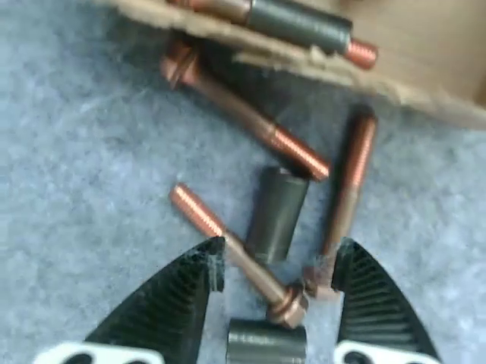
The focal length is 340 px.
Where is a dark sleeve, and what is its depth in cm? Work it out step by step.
Position in the image: (277, 213)
Endpoints: (259, 262), (288, 170)
Span in pixels = sqrt((288 - 259)^2 + (262 - 170)^2) = 96 px
Physical span: about 3.8 cm
Depth = focal length * physical span / span in pixels = 340 * 3.8 / 96 = 13.5 cm
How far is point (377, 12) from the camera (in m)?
0.126
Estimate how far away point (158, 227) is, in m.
0.148
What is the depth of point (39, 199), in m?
0.145
